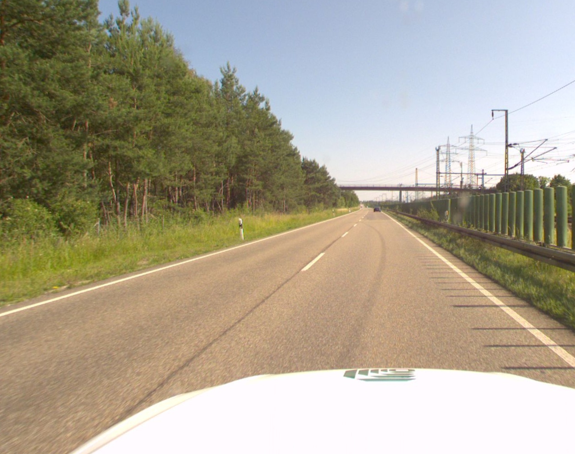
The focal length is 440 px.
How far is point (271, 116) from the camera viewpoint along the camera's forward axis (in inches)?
2074

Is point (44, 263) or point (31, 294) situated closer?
point (31, 294)

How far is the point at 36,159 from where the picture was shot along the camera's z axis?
15828 millimetres

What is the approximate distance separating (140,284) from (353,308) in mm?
5126

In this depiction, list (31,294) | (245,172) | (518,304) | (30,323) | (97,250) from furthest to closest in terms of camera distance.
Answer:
(245,172)
(97,250)
(31,294)
(30,323)
(518,304)

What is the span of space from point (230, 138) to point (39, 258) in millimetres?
27286

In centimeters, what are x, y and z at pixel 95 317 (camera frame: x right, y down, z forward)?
(-263, 126, 701)

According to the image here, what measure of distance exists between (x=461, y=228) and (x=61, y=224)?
45.2 ft

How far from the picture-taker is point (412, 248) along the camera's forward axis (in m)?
15.4

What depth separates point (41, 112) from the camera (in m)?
16.1

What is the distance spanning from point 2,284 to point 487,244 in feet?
41.5

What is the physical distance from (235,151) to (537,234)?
1096 inches

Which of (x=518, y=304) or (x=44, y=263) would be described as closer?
(x=518, y=304)

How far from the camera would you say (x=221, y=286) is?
30.0 ft

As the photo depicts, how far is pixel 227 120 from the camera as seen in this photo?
1576 inches

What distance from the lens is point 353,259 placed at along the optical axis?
41.2 ft

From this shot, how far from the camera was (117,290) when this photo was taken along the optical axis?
9383 mm

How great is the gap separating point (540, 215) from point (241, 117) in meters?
34.5

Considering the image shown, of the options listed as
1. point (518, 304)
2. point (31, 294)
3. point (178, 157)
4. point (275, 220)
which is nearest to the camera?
point (518, 304)

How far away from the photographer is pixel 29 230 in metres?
14.7

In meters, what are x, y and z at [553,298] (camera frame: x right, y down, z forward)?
(3.96, 1.07, 5.94)

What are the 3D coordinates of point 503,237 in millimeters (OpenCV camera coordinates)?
(6498, 339, 12146)
